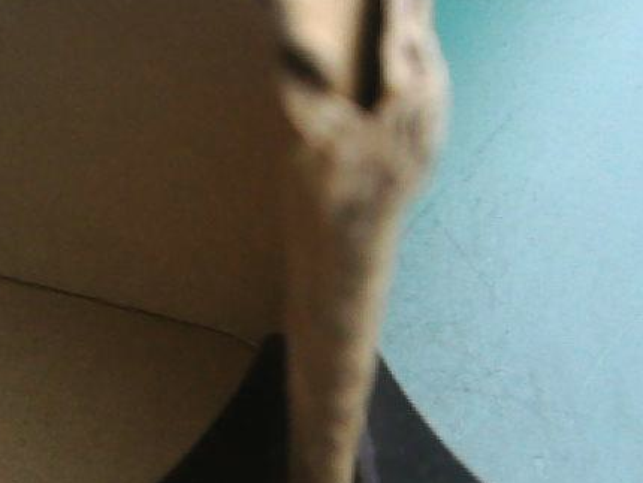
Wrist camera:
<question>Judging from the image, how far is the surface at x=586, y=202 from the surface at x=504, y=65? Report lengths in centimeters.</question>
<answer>Close to 6.9 cm.</answer>
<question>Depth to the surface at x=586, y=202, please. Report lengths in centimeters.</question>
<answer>I'd say 26.6 cm.</answer>
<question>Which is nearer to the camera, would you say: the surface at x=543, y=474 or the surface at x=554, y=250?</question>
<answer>Should be the surface at x=543, y=474.</answer>
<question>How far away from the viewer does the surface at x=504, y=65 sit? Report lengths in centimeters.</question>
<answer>29.8 cm or so.</answer>
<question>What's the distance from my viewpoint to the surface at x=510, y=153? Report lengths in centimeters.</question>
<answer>The camera is 27.6 cm from the surface at x=510, y=153.</answer>
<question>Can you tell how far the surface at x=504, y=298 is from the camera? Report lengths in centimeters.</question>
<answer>About 24.6 cm.</answer>
